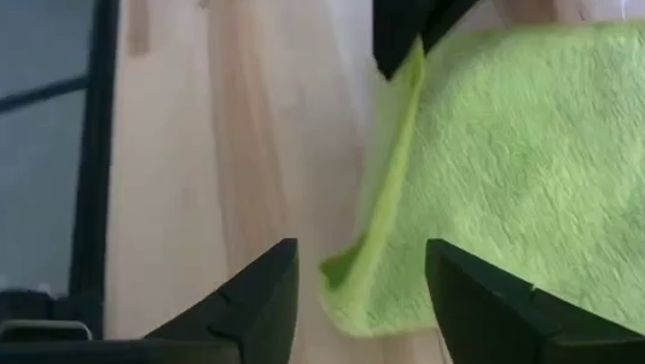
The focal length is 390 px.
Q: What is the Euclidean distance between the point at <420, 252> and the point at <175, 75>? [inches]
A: Roughly 7.3 inches.
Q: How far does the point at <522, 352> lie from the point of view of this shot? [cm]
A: Its depth is about 6.3 centimetres.
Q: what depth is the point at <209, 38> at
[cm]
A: Depth: 26.1 centimetres.
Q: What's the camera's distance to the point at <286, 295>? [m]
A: Close to 0.084 metres.
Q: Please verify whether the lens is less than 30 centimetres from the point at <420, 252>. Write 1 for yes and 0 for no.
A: 1
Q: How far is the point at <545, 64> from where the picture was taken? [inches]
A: That's 8.1 inches.
